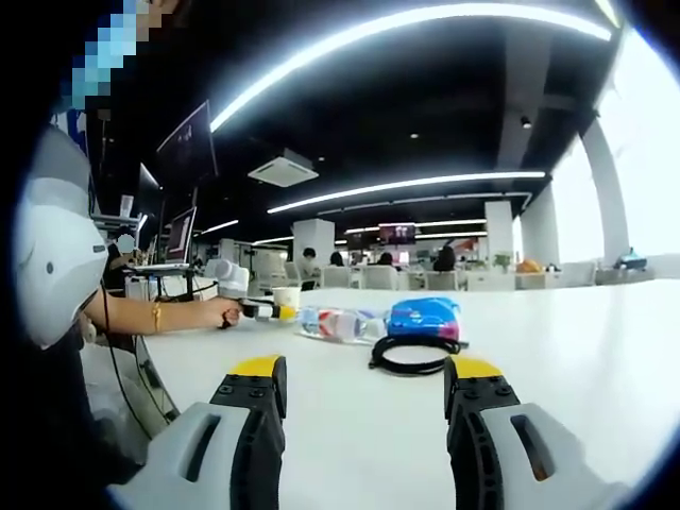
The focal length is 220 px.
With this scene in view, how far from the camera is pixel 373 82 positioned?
2020 mm

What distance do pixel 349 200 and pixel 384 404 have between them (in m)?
5.283

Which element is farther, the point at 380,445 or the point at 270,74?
the point at 270,74

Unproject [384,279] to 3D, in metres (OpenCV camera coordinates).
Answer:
(0.319, 0.293, 3.023)

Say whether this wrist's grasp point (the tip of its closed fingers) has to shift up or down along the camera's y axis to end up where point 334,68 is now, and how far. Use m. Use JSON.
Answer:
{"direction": "up", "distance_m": 2.108}

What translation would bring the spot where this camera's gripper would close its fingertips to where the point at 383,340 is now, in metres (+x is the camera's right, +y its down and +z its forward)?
(0.025, 0.078, 0.221)

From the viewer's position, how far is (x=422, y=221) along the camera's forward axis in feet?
17.918

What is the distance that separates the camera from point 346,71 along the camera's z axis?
6.065 feet

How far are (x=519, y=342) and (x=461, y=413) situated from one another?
35.7cm

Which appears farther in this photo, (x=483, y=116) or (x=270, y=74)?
(x=483, y=116)

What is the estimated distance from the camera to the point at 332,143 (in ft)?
10.729

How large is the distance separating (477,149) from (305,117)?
2828 millimetres

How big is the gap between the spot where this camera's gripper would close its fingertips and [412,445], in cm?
9.2

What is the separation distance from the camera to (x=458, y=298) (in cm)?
92.3

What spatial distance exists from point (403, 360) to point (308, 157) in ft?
12.907

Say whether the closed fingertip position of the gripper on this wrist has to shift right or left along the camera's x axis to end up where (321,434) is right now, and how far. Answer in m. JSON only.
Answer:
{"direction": "left", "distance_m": 0.043}

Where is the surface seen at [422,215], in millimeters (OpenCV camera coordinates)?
(1552, -1080, 5456)

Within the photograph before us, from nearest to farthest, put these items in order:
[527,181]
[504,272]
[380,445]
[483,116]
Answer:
1. [380,445]
2. [483,116]
3. [504,272]
4. [527,181]

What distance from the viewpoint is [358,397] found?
206mm

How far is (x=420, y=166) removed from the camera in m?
3.924

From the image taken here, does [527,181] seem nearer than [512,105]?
No

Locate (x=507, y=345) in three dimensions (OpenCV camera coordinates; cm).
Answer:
(24.9, 14.9, 30.3)

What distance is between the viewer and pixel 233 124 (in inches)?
96.61

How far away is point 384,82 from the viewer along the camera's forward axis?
6.605ft

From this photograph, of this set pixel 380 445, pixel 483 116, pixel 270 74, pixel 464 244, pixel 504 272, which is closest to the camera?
pixel 380 445

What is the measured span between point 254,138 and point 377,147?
2.001 meters

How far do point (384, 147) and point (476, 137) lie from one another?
1.551 metres
